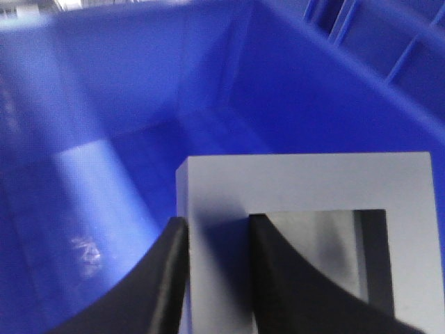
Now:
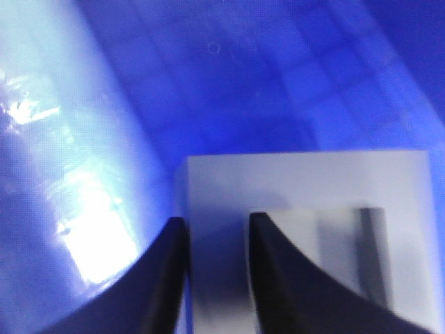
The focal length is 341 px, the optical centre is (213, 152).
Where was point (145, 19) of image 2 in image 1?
[163, 174]
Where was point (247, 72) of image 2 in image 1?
hidden
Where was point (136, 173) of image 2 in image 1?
hidden
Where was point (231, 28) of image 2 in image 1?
hidden
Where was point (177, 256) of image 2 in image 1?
on the gripper
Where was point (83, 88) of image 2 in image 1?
[128, 213]
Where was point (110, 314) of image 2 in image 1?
on the gripper
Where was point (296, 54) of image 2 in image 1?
hidden
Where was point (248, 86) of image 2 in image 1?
hidden
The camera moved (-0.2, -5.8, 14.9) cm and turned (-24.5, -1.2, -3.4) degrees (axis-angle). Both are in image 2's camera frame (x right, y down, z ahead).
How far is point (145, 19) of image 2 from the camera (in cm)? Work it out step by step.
Match in image 1: (163, 174)
Lens distortion: small
With the camera's turn undone = (163, 174) rotated by (24.5, 1.2, 3.4) degrees = (170, 20)
Parallax in x = 170 − 145 = 25 px
Pixels from centre = 170 − 213 = -43 px
Depth = (focal length × move right − pixels from centre × move ahead) / parallax = (341 × (-0.2) − (-43) × 14.9) / 25 = (-68.2 − (-640.7)) / 25 = 572.5 / 25 = 22.9 cm
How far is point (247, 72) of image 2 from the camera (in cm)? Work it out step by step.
Match in image 1: hidden, so can't triangulate
Estimated depth ≈ 22.7 cm
